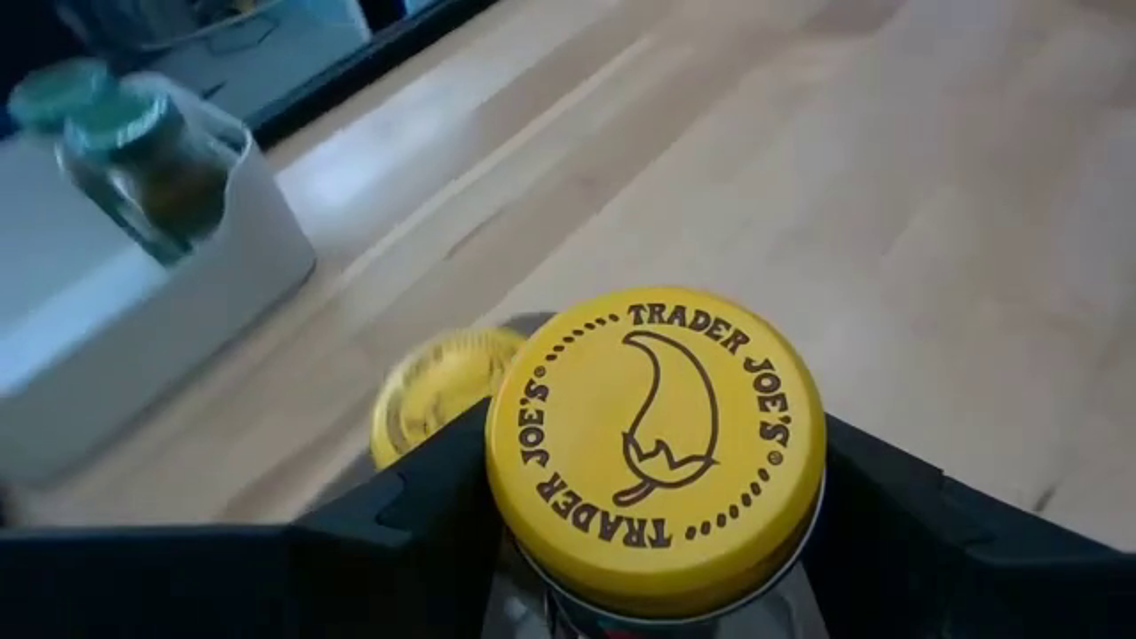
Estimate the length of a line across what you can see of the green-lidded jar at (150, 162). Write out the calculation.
Physical size ≈ 4.4 cm
Endpoints: (123, 192), (189, 123)
Apparent size = sqrt((189 - 123)^2 + (192 - 123)^2) = 95 px
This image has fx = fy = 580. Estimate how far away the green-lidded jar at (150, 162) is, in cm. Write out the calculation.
Distance from the camera = focal length * physical size / apparent size = 580 * 4.4 / 95 = 26.9 cm
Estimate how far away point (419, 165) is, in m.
0.38
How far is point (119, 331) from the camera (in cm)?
27.3
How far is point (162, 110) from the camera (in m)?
0.26
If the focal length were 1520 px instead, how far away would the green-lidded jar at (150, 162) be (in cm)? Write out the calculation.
Distance from the camera = focal length * physical size / apparent size = 1520 * 4.4 / 95 = 70.4 cm
